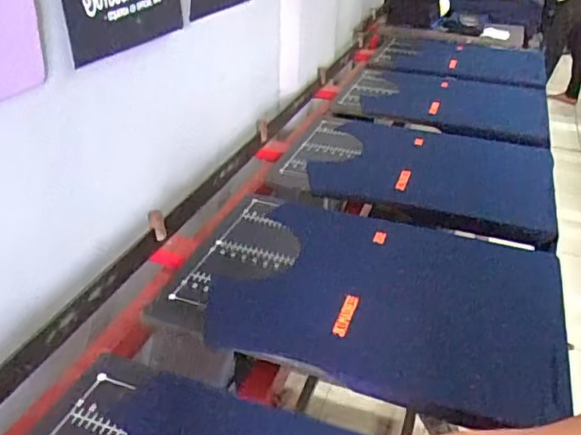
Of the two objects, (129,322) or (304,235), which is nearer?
(129,322)

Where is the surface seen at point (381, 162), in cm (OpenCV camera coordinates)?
(21.7, -13.1, 132.8)

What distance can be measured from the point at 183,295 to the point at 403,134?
0.86 metres

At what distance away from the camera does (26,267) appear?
0.91 meters

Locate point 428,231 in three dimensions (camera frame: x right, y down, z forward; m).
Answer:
(0.268, 0.026, 1.090)

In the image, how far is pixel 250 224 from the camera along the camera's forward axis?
1.08 metres

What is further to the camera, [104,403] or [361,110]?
[361,110]

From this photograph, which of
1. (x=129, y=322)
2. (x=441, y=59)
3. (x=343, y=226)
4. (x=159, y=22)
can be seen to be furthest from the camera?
(x=441, y=59)

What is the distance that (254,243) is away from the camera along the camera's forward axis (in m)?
1.04

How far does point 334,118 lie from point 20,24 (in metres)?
0.97

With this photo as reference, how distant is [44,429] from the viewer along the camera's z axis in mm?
740

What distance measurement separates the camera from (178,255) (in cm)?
101.7

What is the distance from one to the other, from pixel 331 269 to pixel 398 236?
5.93 inches

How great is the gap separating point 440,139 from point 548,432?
115.4 centimetres

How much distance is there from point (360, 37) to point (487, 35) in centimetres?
65.3

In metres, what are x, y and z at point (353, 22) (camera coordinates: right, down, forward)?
(0.265, -0.817, 2.312)

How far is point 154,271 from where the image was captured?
3.139ft

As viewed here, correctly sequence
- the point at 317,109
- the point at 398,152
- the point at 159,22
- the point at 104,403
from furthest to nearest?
the point at 317,109, the point at 398,152, the point at 159,22, the point at 104,403

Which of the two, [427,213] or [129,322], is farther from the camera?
[427,213]

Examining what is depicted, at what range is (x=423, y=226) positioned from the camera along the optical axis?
1.10 m

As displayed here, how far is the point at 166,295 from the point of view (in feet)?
2.92

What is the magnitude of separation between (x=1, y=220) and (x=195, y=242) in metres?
0.33

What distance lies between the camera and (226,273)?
3.257 feet
